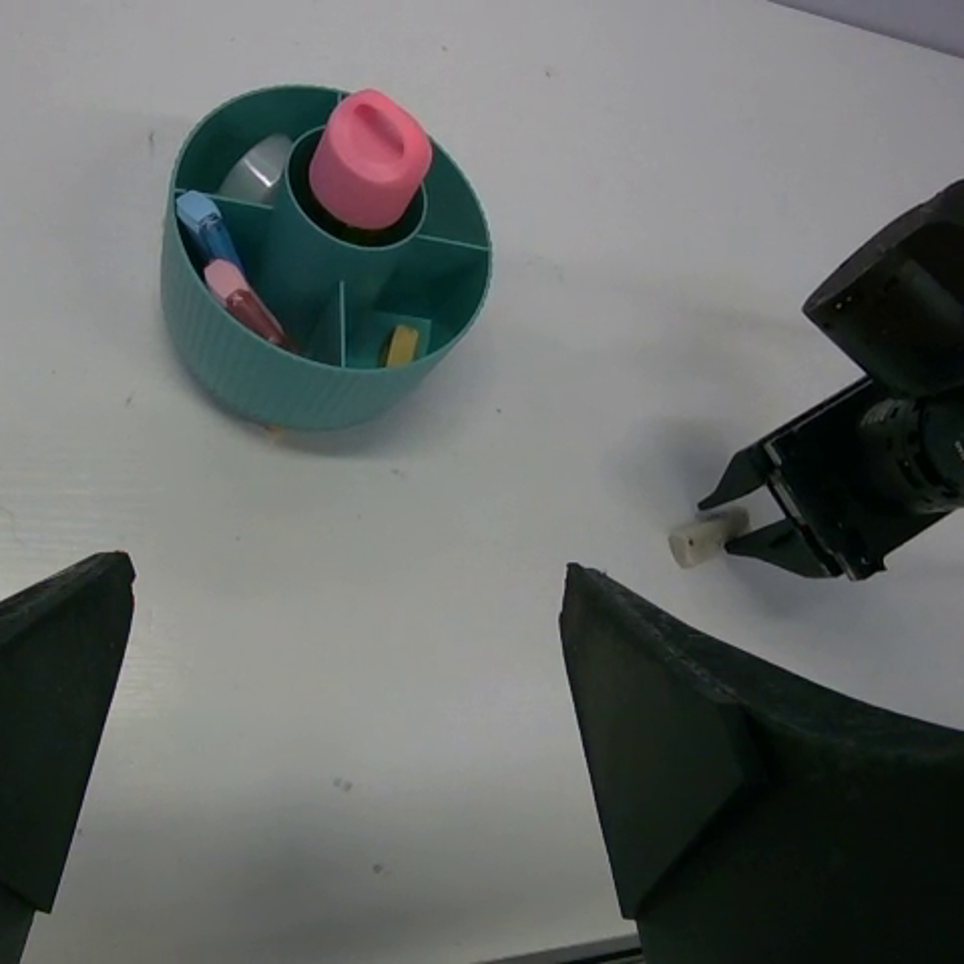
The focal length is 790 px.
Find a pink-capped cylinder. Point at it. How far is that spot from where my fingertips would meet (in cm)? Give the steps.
Where the fingertips would meet: pixel (341, 577), depth ≈ 14.9 cm
Pink-capped cylinder: pixel (368, 151), depth ≈ 29.4 cm
Forward = object depth - fingertip depth = 29.4 - 14.9 = 14.5 cm
Right of the fingertips ≈ 0.4 cm
Down from the fingertips ≈ -14.3 cm
Distance = sqrt(forward^2 + right^2 + down^2) = sqrt(14.5^2 + 0.4^2 + (-14.3)^2) = 20.4 cm
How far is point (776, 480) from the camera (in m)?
0.39
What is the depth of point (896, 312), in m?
0.29
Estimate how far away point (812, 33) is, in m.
0.69
